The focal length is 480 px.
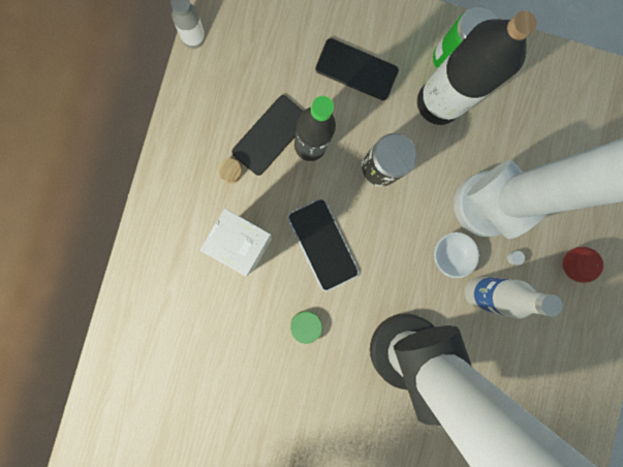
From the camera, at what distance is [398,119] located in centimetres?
89.6

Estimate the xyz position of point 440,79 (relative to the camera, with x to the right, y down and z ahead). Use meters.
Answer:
(0.208, -0.249, 0.771)

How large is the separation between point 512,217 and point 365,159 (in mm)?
264

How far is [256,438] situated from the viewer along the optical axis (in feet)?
2.787

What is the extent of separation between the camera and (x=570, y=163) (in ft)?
1.935

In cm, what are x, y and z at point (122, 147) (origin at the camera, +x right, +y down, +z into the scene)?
(-37.9, -17.3, 95.7)

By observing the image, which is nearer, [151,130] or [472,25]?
[472,25]

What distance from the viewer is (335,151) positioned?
0.884 meters

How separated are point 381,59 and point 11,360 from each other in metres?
0.806

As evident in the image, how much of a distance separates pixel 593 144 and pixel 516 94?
17.9cm

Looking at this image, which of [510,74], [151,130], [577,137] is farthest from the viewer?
[577,137]

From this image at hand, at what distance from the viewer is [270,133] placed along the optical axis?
0.868 metres

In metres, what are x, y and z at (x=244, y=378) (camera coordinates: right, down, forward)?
(-0.119, 0.258, 0.853)

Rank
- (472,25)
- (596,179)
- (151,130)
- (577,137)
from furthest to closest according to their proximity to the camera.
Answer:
(577,137) → (151,130) → (472,25) → (596,179)

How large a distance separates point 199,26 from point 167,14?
0.806 feet

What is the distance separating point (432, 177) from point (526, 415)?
0.542 meters

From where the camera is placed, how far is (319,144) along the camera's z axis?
2.442ft

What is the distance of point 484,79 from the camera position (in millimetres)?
674

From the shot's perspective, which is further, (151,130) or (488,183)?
(151,130)

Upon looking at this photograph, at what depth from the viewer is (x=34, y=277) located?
0.745 meters

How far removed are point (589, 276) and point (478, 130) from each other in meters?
0.328

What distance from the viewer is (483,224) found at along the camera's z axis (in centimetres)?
86.3

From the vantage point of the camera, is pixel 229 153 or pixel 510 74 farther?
pixel 229 153
